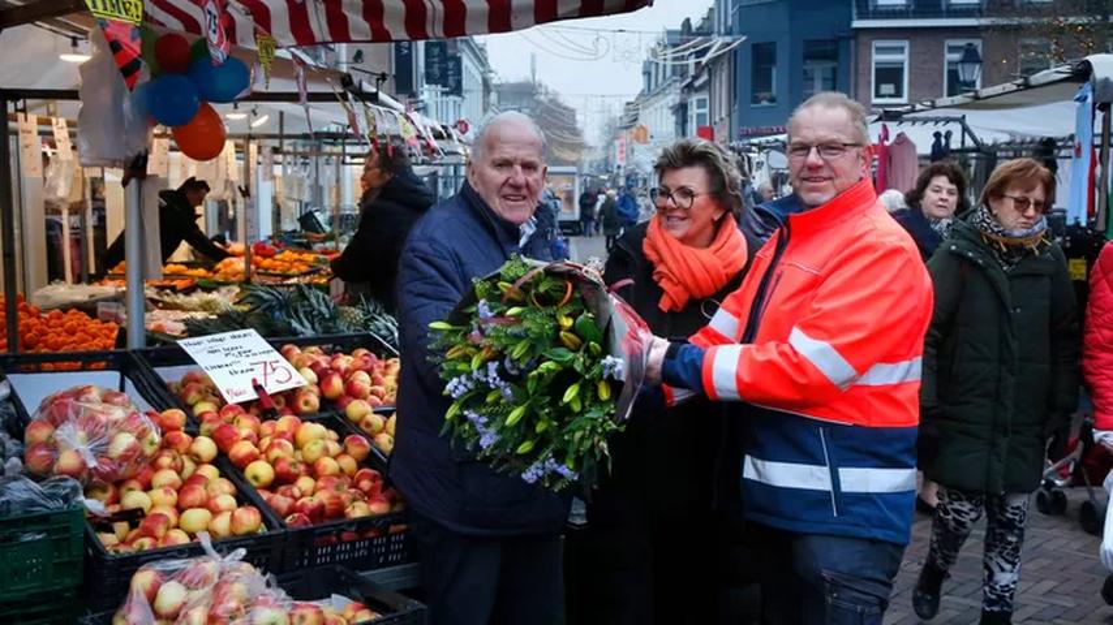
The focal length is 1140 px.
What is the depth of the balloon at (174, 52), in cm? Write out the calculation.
Edges: (172, 32), (172, 73)
Physical size: about 16.8 cm
Apparent size = 73 - 32 = 41 px
Depth = focal length * physical size / apparent size = 1140 * 16.8 / 41 = 467.1 cm
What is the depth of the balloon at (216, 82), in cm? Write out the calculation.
Edges: (188, 74), (251, 74)
Physical size: about 26.6 cm
Apparent size = 251 - 188 = 63 px
Depth = focal length * physical size / apparent size = 1140 * 26.6 / 63 = 481.3 cm
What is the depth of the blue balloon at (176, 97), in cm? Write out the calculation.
Edges: (146, 101), (200, 101)
Physical size: about 22.1 cm
Apparent size = 200 - 146 = 54 px
Depth = focal length * physical size / apparent size = 1140 * 22.1 / 54 = 466.6 cm
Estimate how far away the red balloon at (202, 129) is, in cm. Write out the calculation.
Edges: (179, 150), (220, 115)
Physical size: about 26.0 cm
Apparent size = sqrt((220 - 179)^2 + (150 - 115)^2) = 54 px
Depth = focal length * physical size / apparent size = 1140 * 26.0 / 54 = 548.9 cm
